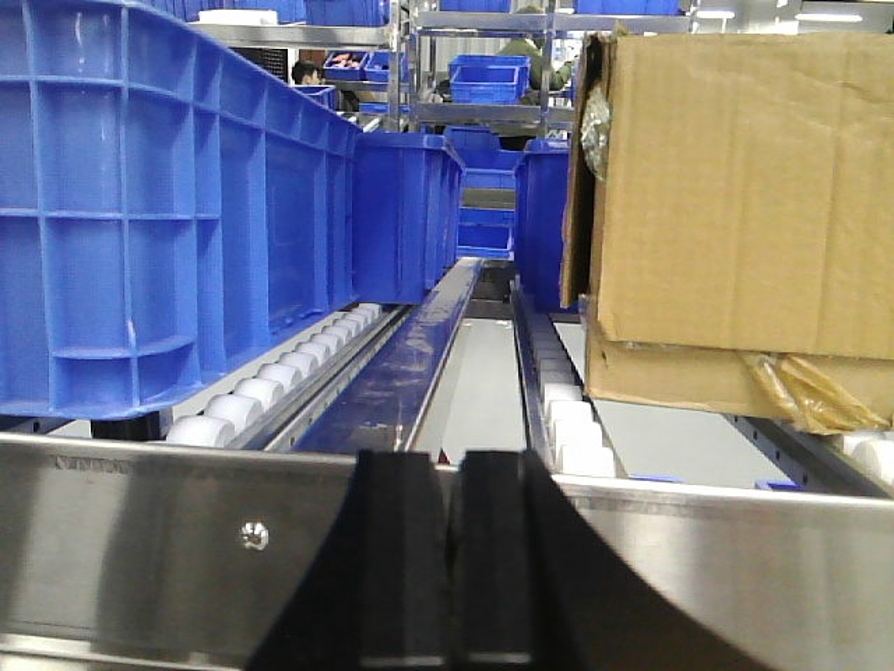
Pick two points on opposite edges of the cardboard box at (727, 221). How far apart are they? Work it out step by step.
Actual span ≈ 19.0 cm
Edge pixels: (727, 35), (727, 413)
Apparent span = 413 − 35 = 378 px
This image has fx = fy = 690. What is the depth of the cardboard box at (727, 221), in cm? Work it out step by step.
Depth = focal length × actual span / apparent span = 690 × 19.0 / 378 = 34.7 cm
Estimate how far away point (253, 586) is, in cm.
22.4
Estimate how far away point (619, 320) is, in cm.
36.4
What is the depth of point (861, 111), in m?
0.333
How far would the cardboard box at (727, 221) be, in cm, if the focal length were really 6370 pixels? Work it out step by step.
Depth = focal length × actual span / apparent span = 6370 × 19.0 / 378 = 320.2 cm
